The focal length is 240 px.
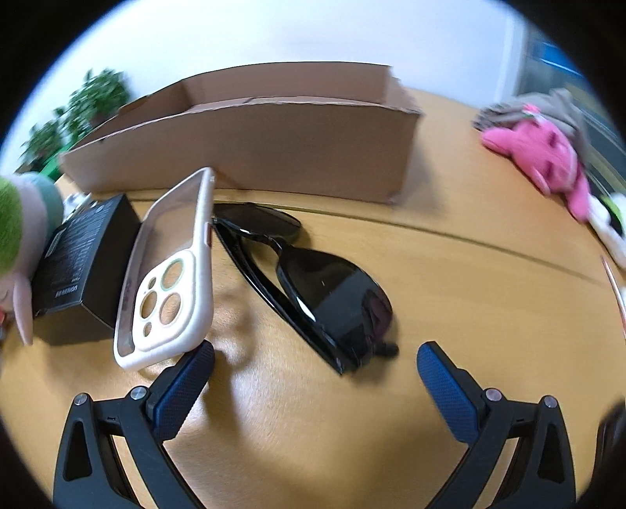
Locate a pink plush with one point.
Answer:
(539, 153)

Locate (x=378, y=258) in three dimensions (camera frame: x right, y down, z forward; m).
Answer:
(0.046, -0.009, 0.168)

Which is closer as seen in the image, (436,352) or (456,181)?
(436,352)

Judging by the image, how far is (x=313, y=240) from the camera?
6.94 inches

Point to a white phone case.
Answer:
[171, 274]

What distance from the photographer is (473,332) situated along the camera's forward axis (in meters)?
0.13

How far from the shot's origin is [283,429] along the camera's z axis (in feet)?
0.33

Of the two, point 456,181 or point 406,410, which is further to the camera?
point 456,181

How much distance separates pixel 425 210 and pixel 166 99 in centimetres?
49.3

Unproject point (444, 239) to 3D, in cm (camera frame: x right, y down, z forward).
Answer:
(10.9, -2.7, 18.1)

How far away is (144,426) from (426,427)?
128 mm

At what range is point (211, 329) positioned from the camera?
5.27 inches

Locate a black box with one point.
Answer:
[86,266]

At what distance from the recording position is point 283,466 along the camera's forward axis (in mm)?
89

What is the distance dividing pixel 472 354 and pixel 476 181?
24.1cm

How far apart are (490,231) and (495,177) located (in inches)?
6.09

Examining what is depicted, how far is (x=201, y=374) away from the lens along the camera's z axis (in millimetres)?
96

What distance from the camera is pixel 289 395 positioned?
11.3 centimetres

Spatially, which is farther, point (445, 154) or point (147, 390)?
point (445, 154)

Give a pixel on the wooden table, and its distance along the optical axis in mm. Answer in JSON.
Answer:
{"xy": [469, 274], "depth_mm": 159}

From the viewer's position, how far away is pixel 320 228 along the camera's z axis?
18.4 centimetres

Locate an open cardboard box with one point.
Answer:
(250, 141)
